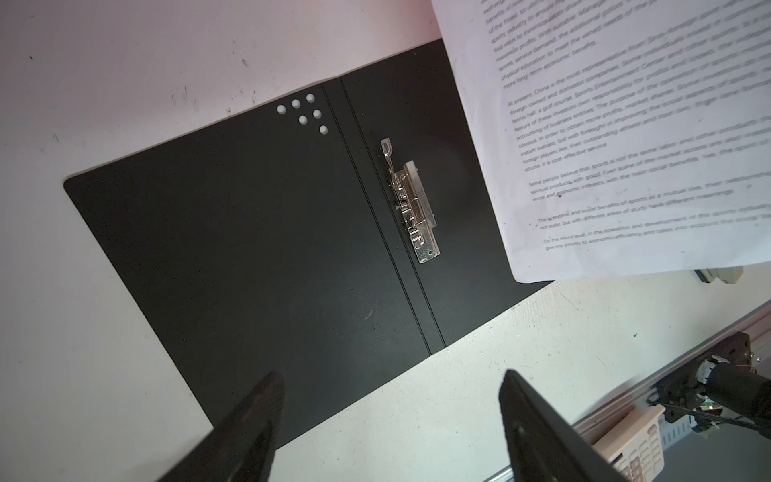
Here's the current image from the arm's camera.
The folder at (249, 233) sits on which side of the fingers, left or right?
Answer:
left
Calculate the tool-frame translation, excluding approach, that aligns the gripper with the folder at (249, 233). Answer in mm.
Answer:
left: 132 / down: 29
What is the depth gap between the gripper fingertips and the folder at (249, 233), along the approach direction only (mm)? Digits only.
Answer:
180
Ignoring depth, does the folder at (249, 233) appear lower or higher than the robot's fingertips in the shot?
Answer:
higher
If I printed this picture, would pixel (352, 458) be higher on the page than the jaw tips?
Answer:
no
